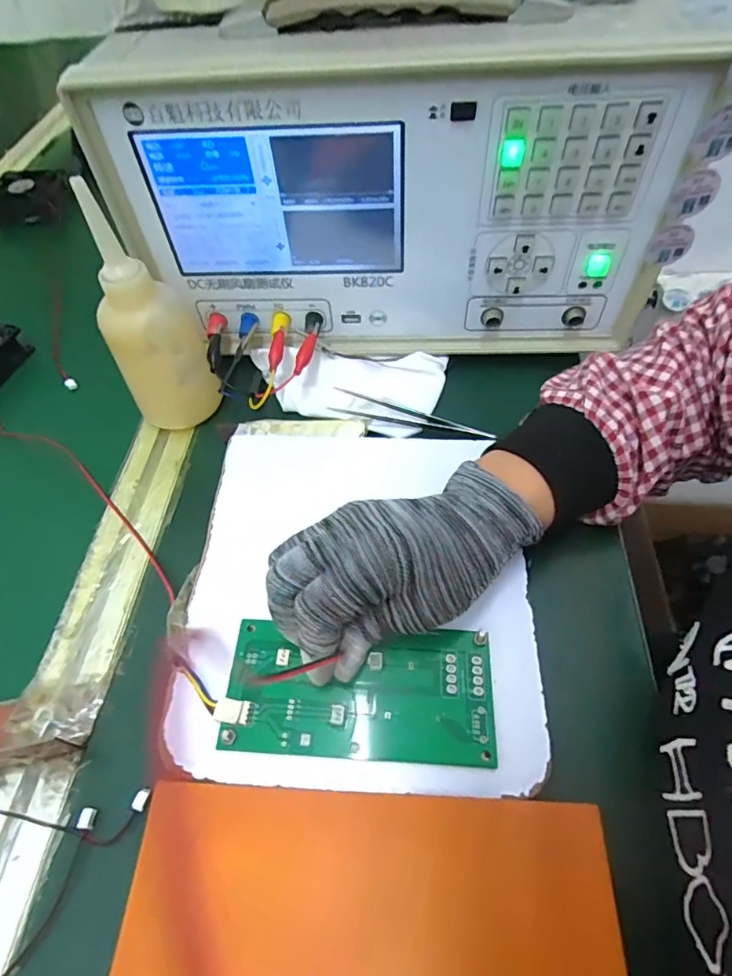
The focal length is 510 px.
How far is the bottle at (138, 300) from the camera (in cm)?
34.3
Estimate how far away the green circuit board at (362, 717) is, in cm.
25.9
